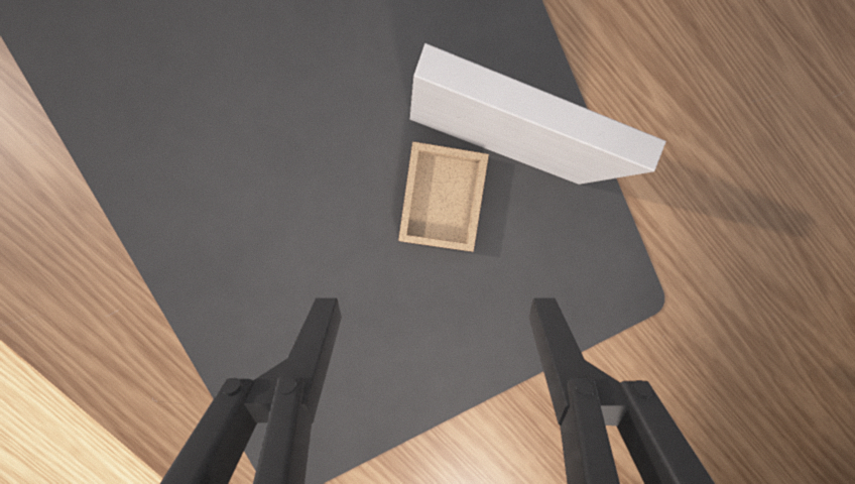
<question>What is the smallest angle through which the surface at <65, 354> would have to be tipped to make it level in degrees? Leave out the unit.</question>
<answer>0</answer>
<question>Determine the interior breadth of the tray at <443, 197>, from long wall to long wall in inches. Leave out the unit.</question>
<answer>2</answer>
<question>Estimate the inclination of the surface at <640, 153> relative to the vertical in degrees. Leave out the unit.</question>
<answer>90</answer>
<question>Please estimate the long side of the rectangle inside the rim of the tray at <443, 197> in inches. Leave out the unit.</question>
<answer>3</answer>
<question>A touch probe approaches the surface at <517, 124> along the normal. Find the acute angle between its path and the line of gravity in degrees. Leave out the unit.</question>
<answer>90</answer>
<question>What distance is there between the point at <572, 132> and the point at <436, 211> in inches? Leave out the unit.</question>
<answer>5</answer>
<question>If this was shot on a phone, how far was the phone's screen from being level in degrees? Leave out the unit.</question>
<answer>6</answer>
